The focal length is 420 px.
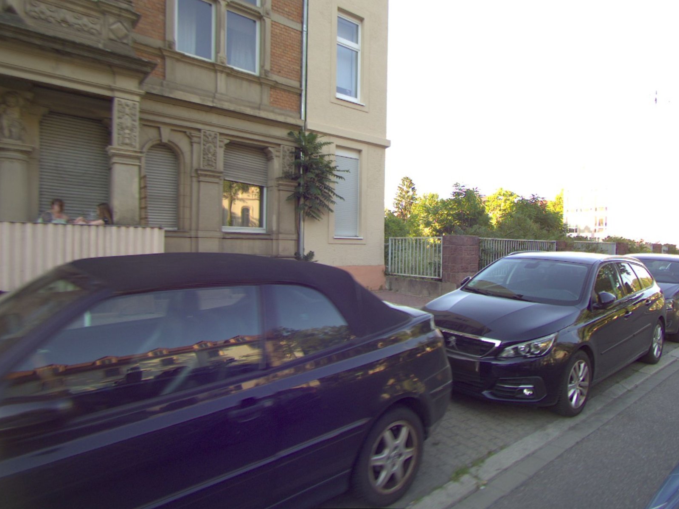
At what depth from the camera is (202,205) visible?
373 inches

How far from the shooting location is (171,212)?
31.3 feet

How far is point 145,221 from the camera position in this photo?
8.47 metres

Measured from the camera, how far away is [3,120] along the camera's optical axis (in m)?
7.28

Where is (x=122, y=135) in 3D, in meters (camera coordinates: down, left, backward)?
(-2.02, 3.80, -7.57)

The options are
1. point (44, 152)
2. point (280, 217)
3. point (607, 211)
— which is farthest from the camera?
point (607, 211)

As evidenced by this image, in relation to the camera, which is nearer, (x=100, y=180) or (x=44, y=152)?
(x=44, y=152)

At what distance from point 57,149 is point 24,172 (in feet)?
3.12

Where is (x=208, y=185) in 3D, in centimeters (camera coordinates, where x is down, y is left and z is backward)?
(-147, 291, -955)

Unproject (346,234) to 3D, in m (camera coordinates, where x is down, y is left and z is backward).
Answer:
(-0.56, -0.23, -12.02)

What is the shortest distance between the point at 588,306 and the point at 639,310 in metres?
1.42

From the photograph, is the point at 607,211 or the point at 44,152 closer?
the point at 44,152

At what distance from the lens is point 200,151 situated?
31.0 ft

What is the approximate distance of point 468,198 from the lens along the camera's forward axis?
3356 centimetres

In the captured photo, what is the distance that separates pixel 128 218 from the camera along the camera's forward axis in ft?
25.0

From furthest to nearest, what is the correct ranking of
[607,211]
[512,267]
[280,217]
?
[607,211]
[280,217]
[512,267]

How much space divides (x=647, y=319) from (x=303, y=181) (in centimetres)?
783

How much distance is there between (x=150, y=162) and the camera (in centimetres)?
925

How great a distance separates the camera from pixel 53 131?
8.23 meters

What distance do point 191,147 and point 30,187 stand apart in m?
3.01

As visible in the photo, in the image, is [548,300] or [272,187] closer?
[548,300]

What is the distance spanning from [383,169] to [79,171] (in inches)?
301

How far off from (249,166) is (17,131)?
4.54 meters
